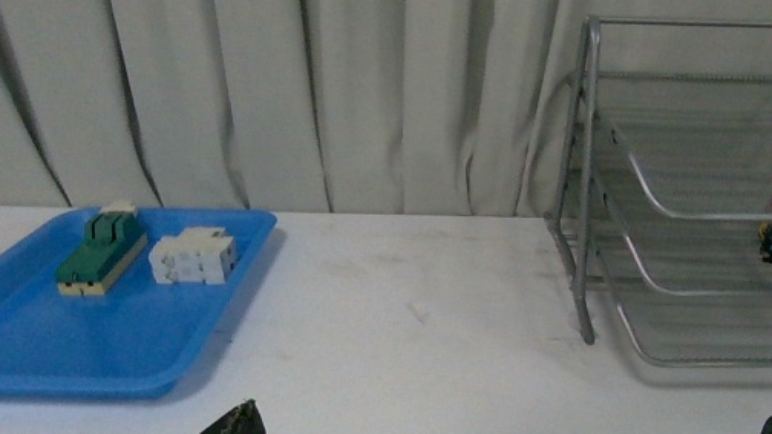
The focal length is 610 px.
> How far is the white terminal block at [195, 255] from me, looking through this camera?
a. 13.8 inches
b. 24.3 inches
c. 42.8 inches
b
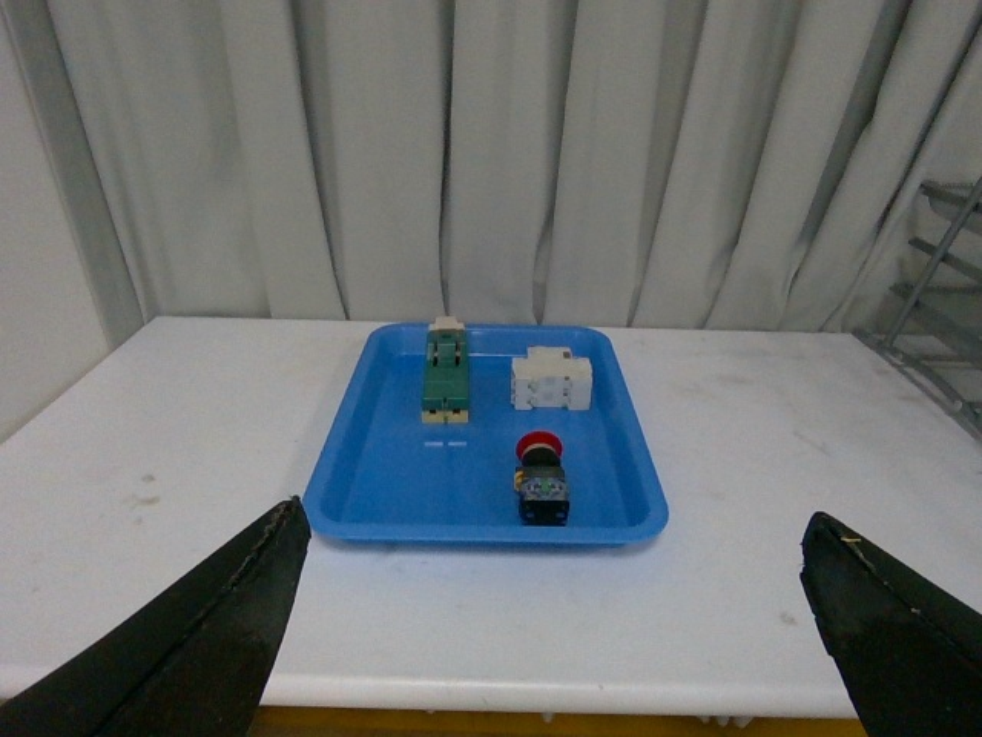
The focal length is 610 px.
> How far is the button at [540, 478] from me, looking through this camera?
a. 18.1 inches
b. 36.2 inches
a
